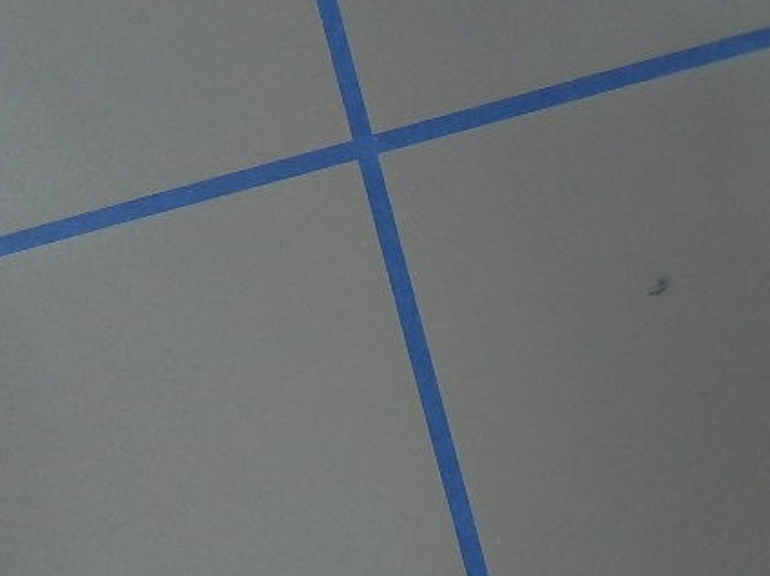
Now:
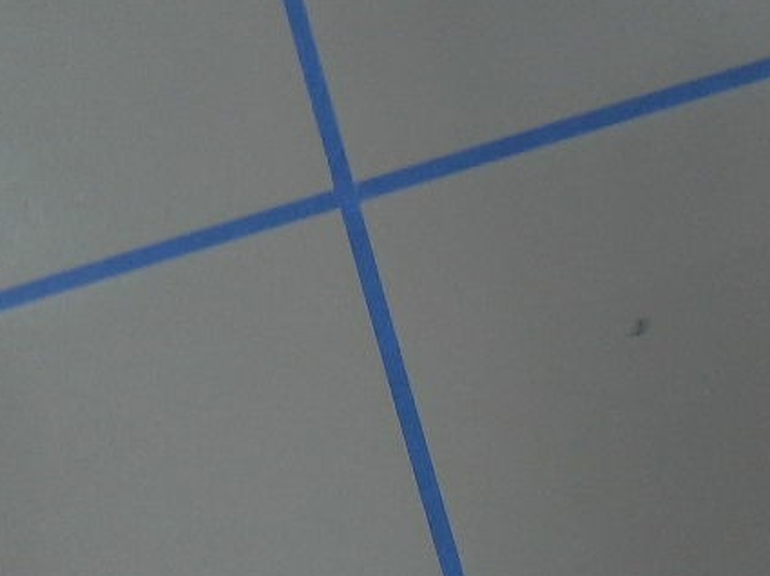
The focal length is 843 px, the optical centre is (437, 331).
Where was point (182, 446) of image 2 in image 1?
[192, 396]
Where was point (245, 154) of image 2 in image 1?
[263, 102]
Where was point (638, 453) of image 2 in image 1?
[656, 414]
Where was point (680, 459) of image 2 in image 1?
[698, 421]
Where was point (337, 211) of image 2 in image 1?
[355, 162]
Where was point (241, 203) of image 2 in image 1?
[258, 151]
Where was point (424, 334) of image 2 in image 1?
[441, 288]
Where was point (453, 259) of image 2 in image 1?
[473, 214]
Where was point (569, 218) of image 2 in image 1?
[592, 174]
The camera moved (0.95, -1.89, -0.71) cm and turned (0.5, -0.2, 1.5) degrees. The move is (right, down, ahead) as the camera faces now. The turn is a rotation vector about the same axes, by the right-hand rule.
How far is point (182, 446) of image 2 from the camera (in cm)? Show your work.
Same point in image 1: (192, 396)
Lens distortion: small
With the camera's turn undone = (192, 396) rotated by (-0.5, 0.2, -1.5) degrees = (197, 410)
Parallax in y = 410 - 446 = -36 px
Pixels from centre = 410 - 331 = 79 px
Depth = (focal length · move down - pixels from centre · move ahead) / parallax = (843 · (-1.89) - 79 · (-0.71)) / (-36) = (-1593.27 - (-56.09)) / (-36) = -1537.18 / (-36) = 42.7 cm
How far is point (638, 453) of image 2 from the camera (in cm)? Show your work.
Same point in image 1: (656, 414)
Lens distortion: small
With the camera's turn undone = (656, 414) rotated by (-0.5, 0.2, -1.5) degrees = (662, 416)
Parallax in y = 416 - 453 = -37 px
Pixels from centre = 416 - 331 = 85 px
Depth = (focal length · move down - pixels from centre · move ahead) / parallax = (843 · (-1.89) - 85 · (-0.71)) / (-37) = (-1593.27 - (-60.35)) / (-37) = -1532.92 / (-37) = 41.4 cm
